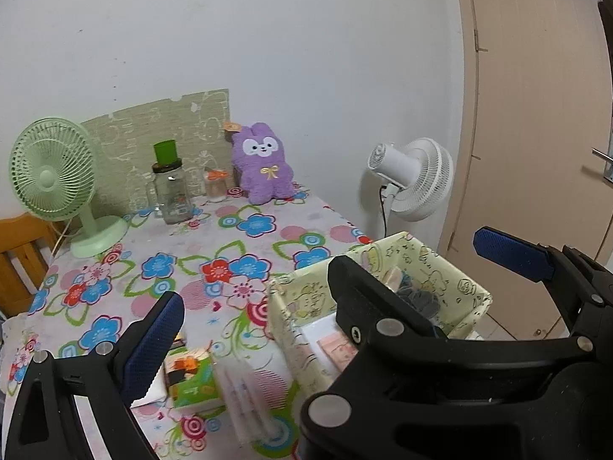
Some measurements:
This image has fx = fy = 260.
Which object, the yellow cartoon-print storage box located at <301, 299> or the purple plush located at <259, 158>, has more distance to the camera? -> purple plush
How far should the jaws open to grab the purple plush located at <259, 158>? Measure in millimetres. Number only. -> 117
